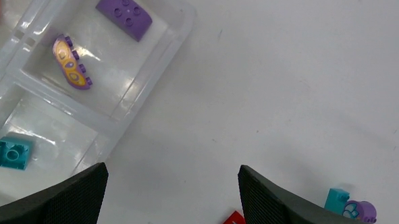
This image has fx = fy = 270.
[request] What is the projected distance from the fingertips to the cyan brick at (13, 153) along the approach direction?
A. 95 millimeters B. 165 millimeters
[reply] A. 95 millimeters
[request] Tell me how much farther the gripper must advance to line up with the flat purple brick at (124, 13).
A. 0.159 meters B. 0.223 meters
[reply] B. 0.223 meters
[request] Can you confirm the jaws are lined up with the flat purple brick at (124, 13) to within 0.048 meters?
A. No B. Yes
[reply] A. No
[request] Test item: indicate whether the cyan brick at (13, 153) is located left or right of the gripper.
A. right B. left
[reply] B. left
